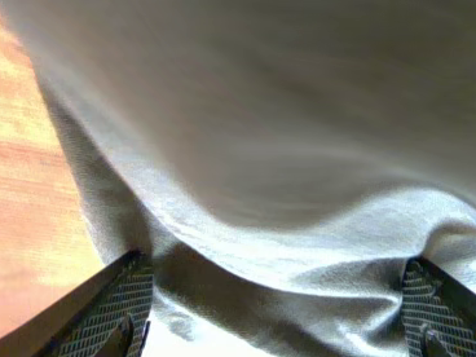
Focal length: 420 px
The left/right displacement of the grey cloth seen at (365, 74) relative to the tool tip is 0.017 metres right.
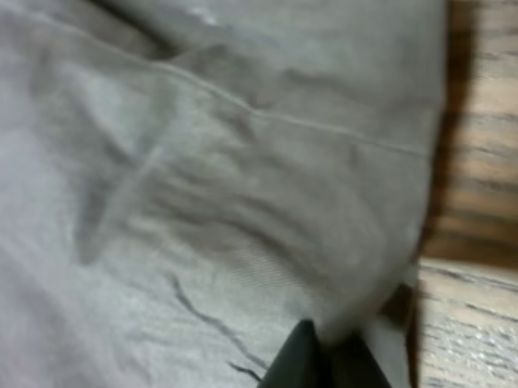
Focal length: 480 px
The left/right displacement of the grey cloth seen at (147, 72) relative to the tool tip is 0.048 metres left.
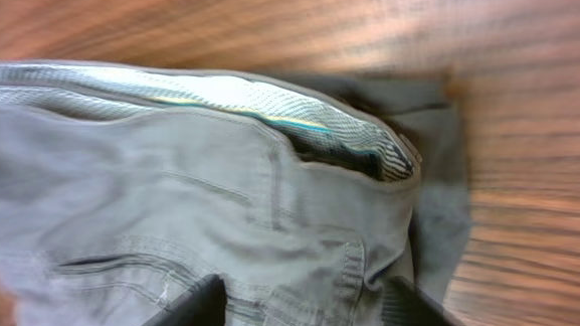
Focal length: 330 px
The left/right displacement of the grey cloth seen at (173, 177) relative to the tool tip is 0.074 metres left.
